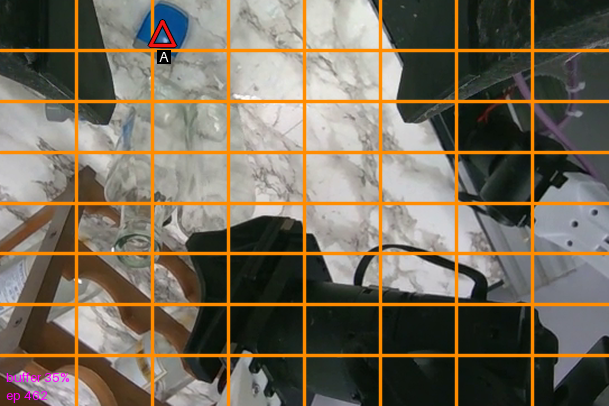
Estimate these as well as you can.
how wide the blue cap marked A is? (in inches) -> About 1.8 inches.
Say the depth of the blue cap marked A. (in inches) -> About 18.6 inches.
